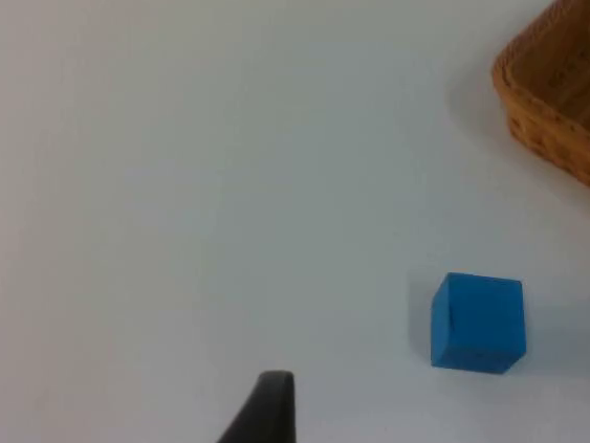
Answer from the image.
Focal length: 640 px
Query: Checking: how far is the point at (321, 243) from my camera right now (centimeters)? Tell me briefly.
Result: The camera sees the point at (321, 243) at a depth of 47.8 cm.
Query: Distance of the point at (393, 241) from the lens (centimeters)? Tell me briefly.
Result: The camera is separated from the point at (393, 241) by 48.2 cm.
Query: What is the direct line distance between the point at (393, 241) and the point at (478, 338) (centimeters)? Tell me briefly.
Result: Taking depth into account, the point at (393, 241) and the point at (478, 338) are 11.3 cm apart.
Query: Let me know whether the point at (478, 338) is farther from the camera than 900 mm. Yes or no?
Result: No
